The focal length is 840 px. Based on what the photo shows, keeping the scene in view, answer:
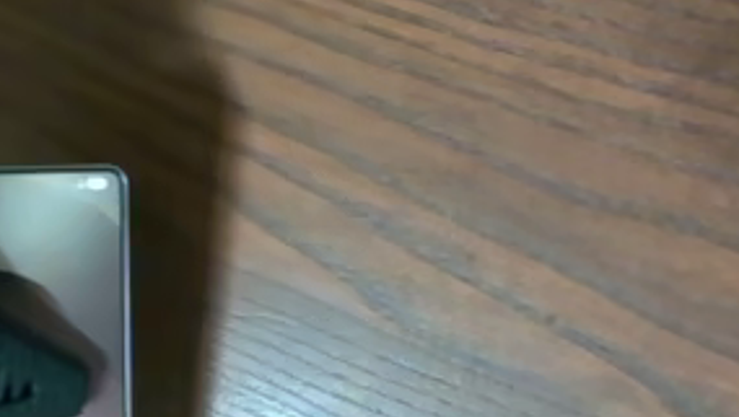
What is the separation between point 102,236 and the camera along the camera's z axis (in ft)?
0.73

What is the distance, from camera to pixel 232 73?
0.27 meters

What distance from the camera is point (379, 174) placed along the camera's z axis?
10.00 inches

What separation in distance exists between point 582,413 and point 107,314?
132 mm

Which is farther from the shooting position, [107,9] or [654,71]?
[107,9]

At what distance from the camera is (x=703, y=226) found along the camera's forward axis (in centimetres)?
23.4

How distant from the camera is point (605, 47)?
0.24 m

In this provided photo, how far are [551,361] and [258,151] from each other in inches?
4.13

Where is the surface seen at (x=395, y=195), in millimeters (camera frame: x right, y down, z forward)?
(6, -3, 253)

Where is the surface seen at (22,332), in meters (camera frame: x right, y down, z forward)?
(-0.092, 0.033, 0.210)

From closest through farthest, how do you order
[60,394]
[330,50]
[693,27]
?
[60,394] → [693,27] → [330,50]

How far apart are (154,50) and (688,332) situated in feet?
0.58

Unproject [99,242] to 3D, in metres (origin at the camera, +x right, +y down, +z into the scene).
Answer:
(-0.073, 0.009, 0.221)

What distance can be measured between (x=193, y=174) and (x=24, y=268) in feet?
0.23

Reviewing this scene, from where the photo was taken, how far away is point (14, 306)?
0.21 meters

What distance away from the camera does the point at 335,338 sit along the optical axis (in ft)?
0.84

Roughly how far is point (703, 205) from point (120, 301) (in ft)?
0.50

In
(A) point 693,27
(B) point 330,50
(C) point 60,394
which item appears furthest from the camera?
(B) point 330,50

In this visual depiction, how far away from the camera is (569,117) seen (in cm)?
24.3

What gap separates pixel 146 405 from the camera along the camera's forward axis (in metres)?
0.27

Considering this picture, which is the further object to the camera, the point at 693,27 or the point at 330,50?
the point at 330,50

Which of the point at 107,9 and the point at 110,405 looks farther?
the point at 107,9

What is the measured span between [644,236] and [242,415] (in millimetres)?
127
